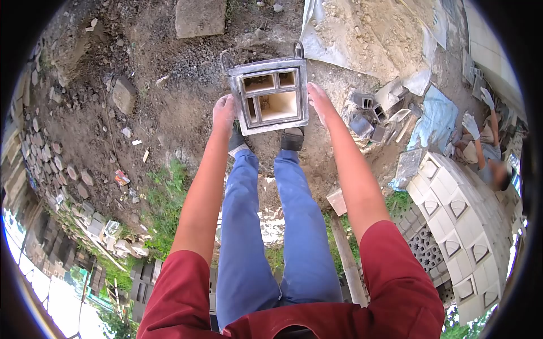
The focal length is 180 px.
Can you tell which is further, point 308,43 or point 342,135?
point 308,43

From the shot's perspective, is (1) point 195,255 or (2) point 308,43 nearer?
(1) point 195,255

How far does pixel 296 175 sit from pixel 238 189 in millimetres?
271

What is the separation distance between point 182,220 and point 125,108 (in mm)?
1003

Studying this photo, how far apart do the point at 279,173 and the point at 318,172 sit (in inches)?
13.17

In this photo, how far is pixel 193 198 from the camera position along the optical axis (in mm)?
323

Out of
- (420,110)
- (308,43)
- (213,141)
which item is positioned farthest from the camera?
(420,110)

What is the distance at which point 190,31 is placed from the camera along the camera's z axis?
44.4 centimetres

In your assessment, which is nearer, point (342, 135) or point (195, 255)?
point (195, 255)

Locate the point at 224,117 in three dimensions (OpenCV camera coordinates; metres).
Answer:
(-0.114, -0.153, 0.435)

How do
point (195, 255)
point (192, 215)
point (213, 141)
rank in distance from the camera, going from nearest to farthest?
1. point (195, 255)
2. point (192, 215)
3. point (213, 141)

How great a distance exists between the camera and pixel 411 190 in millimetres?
1144

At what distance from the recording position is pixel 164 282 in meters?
0.184

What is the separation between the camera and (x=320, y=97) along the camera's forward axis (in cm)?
44.1

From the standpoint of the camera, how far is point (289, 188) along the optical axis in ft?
2.298

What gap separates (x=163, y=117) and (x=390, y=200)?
1.865 meters

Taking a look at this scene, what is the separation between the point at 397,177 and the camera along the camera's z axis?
1109 mm

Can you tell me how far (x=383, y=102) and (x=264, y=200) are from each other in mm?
954

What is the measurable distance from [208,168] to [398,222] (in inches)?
69.17

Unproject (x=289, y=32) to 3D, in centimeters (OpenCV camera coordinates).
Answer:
(8.8, -57.5, 52.4)

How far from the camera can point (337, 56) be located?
58.4cm

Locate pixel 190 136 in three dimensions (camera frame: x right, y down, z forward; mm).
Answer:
(-391, -197, 802)

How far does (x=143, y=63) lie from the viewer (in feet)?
1.852
